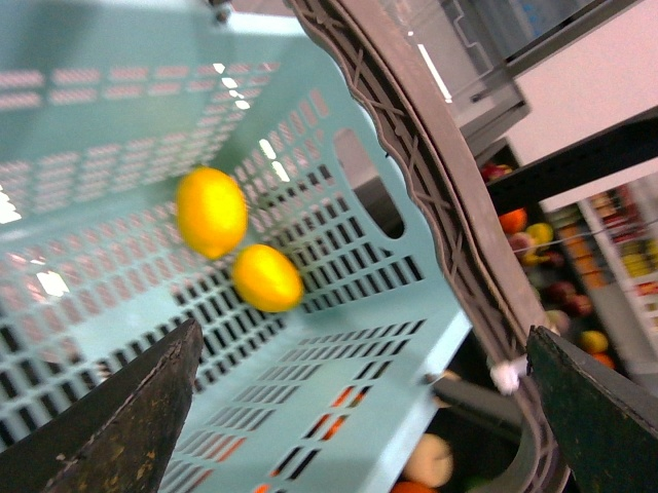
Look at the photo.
Is the lemon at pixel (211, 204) down or up from the light teal basket at pixel (124, 92) as it appears in the image? -> Down
Say left or right: where is the light teal basket at pixel (124, 92) relative to the gripper in the picture? -> Left
Does pushing the gripper 14 centimeters ahead make its fingertips overshoot the lemon? -> No
Will moving the gripper forward by 10 centimeters undershoot the light teal basket at pixel (124, 92) at the fingertips? -> Yes
Alignment check: must the lemon move left or right in the picture to be in line with the fixed gripper? -> Right
